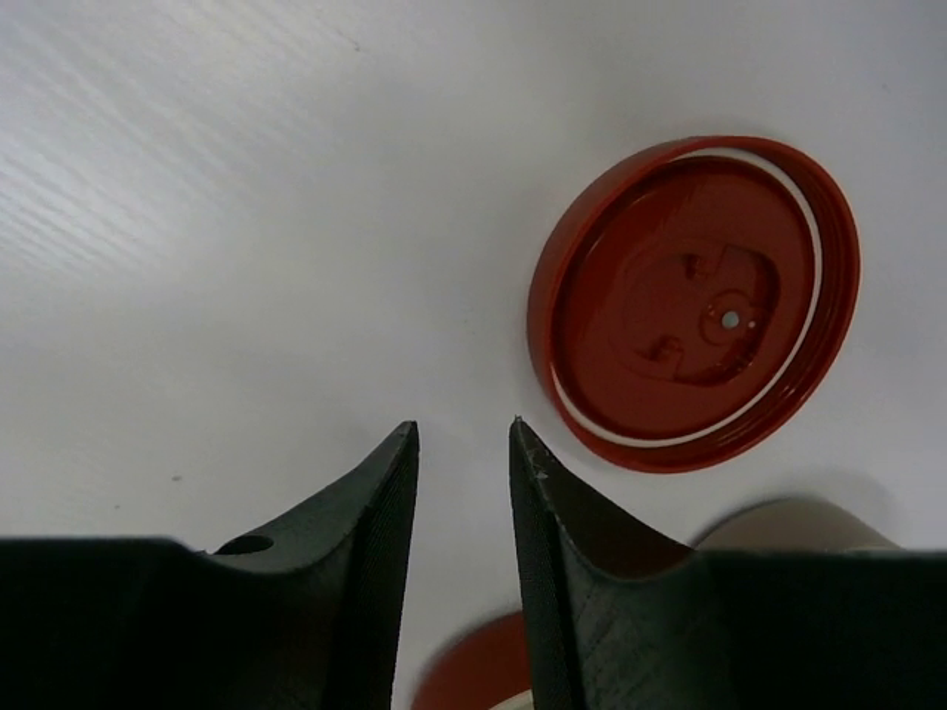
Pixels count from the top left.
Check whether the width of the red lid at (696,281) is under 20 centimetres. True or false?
True
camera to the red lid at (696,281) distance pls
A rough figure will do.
8 inches
